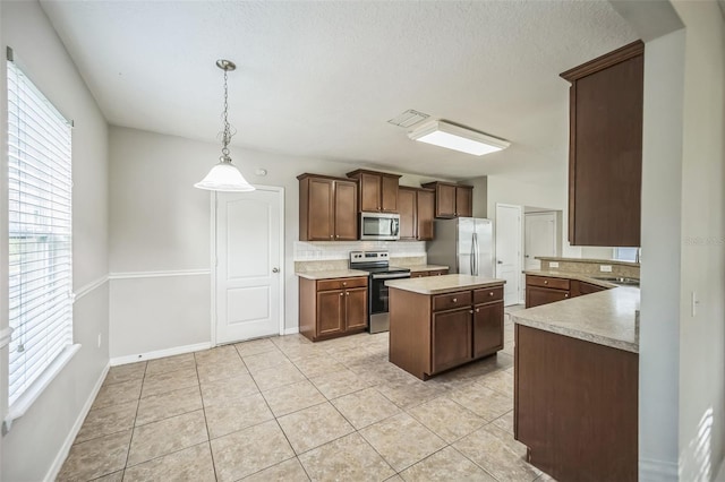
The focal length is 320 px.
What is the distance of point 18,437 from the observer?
1384 mm

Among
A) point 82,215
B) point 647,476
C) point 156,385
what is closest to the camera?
point 647,476

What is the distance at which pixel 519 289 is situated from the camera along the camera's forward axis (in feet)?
21.1

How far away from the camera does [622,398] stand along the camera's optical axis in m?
1.47

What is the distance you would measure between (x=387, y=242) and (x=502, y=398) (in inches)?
123

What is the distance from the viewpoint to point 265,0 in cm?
156

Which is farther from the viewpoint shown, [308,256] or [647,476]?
[308,256]

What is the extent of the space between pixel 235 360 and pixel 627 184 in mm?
3670

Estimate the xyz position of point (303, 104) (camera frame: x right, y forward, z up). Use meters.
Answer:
(-0.52, 2.75, 1.19)

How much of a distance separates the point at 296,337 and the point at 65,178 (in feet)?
9.78

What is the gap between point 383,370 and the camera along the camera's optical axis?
10.4 feet

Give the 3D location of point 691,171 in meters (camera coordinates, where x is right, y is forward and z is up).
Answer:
(1.34, 1.28, 0.28)

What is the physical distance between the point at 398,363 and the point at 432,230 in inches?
116

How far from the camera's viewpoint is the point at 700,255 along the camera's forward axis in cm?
140

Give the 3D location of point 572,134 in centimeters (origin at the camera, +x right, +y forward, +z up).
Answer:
(117, 176, 60)

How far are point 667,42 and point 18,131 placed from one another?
282cm

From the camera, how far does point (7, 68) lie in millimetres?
1312

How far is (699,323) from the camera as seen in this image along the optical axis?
1418mm

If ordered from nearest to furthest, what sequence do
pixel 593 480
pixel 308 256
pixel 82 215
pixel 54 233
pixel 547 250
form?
pixel 593 480 < pixel 54 233 < pixel 82 215 < pixel 308 256 < pixel 547 250

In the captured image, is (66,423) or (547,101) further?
(547,101)

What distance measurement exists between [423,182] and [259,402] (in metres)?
4.44

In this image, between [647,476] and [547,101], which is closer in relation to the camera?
[647,476]

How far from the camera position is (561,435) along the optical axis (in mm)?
1706
